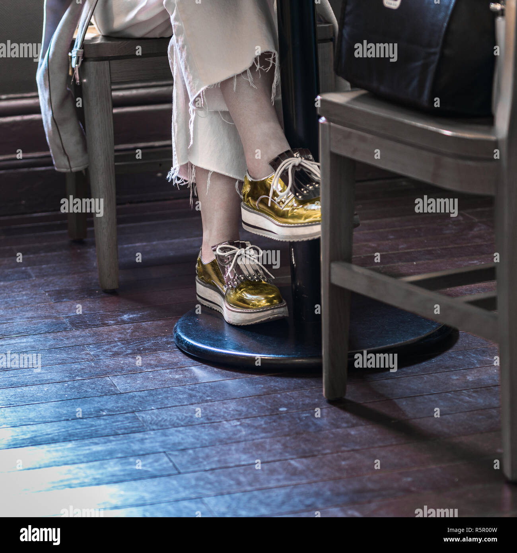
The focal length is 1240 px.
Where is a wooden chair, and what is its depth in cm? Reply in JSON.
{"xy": [99, 129], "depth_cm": 240.0}
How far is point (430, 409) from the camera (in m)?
1.89
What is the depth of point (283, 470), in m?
1.74
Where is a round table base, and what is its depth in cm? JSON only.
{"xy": [302, 336], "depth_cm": 211.2}
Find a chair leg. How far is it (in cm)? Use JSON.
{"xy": [335, 252], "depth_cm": 188.4}
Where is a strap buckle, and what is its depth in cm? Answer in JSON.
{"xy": [76, 63], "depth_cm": 235.6}
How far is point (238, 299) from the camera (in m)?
2.16
